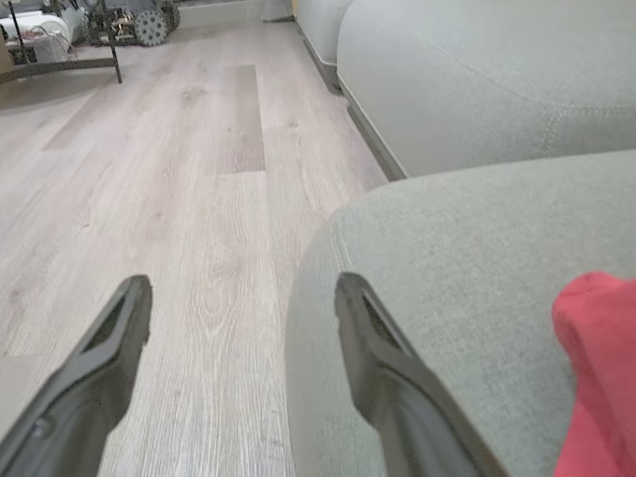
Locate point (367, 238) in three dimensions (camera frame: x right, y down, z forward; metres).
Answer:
(0.033, 0.000, 0.333)

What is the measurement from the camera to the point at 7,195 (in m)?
1.125

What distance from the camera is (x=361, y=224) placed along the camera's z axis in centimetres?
35.1

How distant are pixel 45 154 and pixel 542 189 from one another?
4.720 feet

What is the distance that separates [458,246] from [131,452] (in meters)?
0.482

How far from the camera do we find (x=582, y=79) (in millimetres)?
584

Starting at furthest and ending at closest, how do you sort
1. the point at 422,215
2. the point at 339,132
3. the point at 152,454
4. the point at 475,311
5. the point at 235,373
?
the point at 339,132 → the point at 235,373 → the point at 152,454 → the point at 422,215 → the point at 475,311

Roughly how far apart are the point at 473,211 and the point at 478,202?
0.015 meters

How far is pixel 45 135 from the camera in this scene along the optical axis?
1495mm

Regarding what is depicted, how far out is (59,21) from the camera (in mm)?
2531

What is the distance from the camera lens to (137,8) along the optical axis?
263.5cm

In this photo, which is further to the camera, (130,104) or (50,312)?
(130,104)

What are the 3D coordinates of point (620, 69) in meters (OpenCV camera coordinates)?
(0.350, -0.198, 0.593)

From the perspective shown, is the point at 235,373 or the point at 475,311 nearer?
the point at 475,311

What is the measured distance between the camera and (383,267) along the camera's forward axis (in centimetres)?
30.2

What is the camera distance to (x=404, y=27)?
38.09 inches

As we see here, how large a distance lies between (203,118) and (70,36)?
176.2cm

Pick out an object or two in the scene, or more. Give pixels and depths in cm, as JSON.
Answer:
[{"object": "seat", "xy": [465, 251], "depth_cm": 29.4}]
